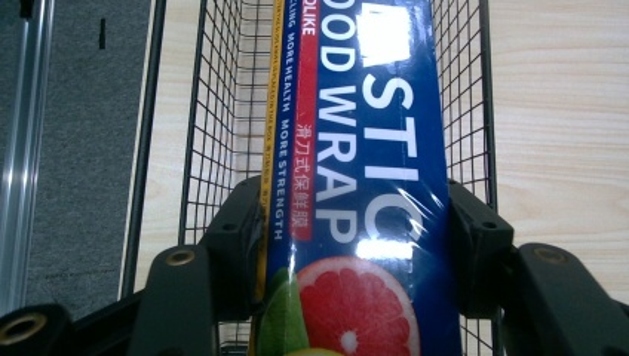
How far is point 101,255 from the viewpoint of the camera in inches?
32.17

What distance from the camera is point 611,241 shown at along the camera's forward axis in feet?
0.74

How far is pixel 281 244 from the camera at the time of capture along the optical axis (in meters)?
0.08

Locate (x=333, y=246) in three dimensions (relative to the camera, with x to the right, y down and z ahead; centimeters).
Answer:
(0.5, 1.6, 7.5)

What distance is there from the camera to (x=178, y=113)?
23.7 centimetres

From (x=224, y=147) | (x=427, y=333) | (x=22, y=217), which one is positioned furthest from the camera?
(x=22, y=217)

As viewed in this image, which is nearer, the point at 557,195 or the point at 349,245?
the point at 349,245

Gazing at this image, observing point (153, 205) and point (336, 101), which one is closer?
point (336, 101)

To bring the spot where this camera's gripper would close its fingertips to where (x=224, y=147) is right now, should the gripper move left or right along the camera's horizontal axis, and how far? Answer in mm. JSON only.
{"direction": "left", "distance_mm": 69}

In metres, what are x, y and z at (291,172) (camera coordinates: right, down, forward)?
(-0.005, -0.001, 0.080)

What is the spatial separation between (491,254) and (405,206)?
21 millimetres

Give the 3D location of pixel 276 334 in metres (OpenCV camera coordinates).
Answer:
(-0.008, 0.034, 0.070)

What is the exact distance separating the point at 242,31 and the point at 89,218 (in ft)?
2.67

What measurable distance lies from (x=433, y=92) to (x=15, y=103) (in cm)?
114.1

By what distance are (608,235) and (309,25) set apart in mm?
263

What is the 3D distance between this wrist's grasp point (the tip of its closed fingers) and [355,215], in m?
0.04

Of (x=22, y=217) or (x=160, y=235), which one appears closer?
(x=160, y=235)

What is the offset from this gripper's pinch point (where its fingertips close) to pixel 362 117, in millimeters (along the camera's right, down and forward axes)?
(2, -22, -27)

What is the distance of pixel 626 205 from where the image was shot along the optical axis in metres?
0.23

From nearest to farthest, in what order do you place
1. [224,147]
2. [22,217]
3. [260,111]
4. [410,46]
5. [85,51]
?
[410,46]
[224,147]
[260,111]
[22,217]
[85,51]

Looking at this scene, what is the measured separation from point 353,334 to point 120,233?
914 mm

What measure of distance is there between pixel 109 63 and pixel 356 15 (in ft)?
3.25

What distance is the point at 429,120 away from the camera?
8.6cm

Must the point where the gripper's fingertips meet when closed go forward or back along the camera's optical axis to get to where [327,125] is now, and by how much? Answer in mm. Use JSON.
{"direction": "back", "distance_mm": 28}

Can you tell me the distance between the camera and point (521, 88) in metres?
0.24

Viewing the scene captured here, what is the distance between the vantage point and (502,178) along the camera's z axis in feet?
0.76

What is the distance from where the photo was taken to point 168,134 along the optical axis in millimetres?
235
